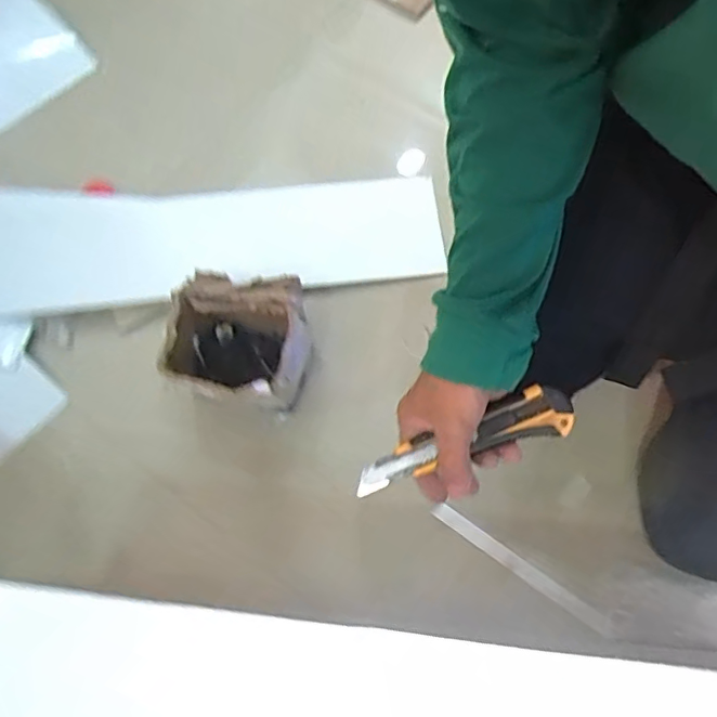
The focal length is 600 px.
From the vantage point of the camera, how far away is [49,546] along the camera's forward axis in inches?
24.22

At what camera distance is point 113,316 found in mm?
732

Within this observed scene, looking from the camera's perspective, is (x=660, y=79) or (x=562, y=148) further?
(x=562, y=148)

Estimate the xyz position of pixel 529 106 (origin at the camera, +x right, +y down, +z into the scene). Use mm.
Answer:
(109, -160, 381)

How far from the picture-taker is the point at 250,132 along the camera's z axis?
1564 millimetres

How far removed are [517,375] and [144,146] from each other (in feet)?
3.61

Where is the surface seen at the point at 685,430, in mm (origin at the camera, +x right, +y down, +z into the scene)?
(304, 67, 542)

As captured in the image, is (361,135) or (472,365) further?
(361,135)

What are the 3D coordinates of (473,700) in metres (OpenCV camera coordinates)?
(0.073, 0.215, 0.370)

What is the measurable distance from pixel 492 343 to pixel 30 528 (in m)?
0.51

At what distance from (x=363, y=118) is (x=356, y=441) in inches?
52.26

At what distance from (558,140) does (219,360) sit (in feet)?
1.51

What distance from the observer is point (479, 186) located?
1.303 ft

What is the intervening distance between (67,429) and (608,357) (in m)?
0.58

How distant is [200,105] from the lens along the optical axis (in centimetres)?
143.3

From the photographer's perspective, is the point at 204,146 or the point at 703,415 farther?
the point at 204,146

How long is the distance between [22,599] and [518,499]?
0.48 m

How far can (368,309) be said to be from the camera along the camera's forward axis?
73.7 cm

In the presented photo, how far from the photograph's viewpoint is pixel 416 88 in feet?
6.01

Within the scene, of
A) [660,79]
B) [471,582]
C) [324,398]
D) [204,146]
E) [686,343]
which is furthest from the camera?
[204,146]

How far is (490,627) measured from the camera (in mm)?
607

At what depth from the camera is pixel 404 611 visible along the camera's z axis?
1.977 ft

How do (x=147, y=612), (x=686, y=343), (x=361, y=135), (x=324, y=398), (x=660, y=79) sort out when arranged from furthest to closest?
(x=361, y=135) > (x=324, y=398) > (x=686, y=343) > (x=147, y=612) > (x=660, y=79)
